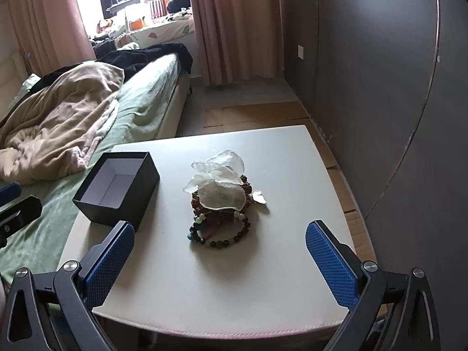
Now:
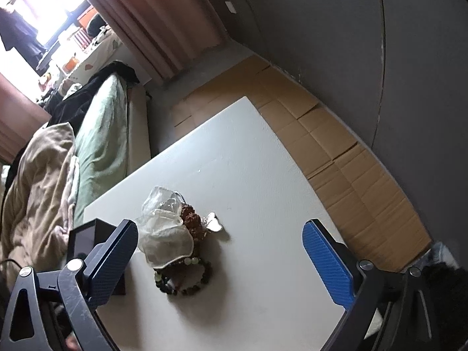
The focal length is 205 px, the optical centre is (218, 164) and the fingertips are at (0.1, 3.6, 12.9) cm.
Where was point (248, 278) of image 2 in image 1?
[277, 247]
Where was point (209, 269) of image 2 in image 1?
[245, 230]
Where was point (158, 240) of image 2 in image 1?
[217, 188]
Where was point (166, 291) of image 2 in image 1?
[193, 238]
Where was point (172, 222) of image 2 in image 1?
[235, 179]
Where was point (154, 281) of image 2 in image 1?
[192, 222]
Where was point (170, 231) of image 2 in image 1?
[230, 185]
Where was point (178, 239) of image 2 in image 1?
[233, 195]
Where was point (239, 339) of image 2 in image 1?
[251, 298]
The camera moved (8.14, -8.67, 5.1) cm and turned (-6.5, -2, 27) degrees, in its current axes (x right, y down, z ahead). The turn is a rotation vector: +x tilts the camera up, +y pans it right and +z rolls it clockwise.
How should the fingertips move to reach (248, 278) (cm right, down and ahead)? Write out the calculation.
Same point in image 1: (277, 247)
Lens distortion: too large to triangulate
Depth by eye ≈ 18.6 cm
Right of the camera ≈ 3.1 cm
Down from the camera ≈ 11.8 cm
From the fingertips = (right, down, depth) − fingertips = (3.1, 11.8, 18.6) − (0.1, 3.6, 12.9) = (3.0, 8.2, 5.7) cm
Between the fingers? no
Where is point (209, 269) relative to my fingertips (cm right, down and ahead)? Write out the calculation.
Same point in image 1: (245, 230)
Lens distortion: too large to triangulate
Depth by eye ≈ 20.9 cm
Right of the camera ≈ -1.0 cm
Down from the camera ≈ 11.9 cm
From the fingertips = (right, down, depth) − fingertips = (-1.0, 11.9, 20.9) − (0.1, 3.6, 12.9) = (-1.1, 8.3, 8.0) cm
Between the fingers? no
